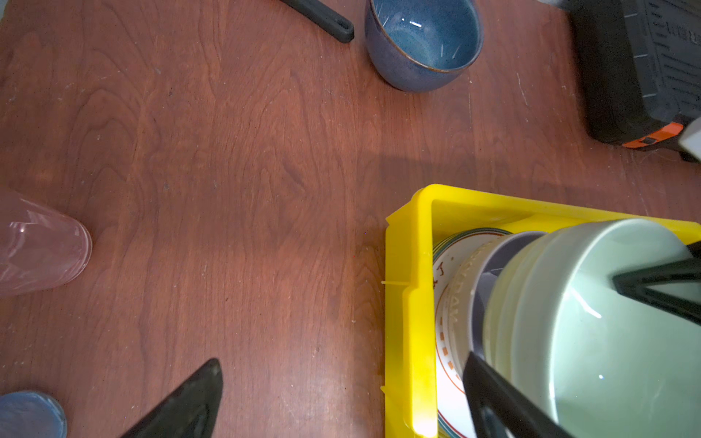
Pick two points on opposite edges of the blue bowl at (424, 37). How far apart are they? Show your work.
True span ≈ 13.7 cm
Opposite edges: (367, 46), (482, 46)
Span in pixels = 482 − 367 = 115 px
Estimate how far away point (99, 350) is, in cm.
20.5
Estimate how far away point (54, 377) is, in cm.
19.5
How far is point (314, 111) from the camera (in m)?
0.292
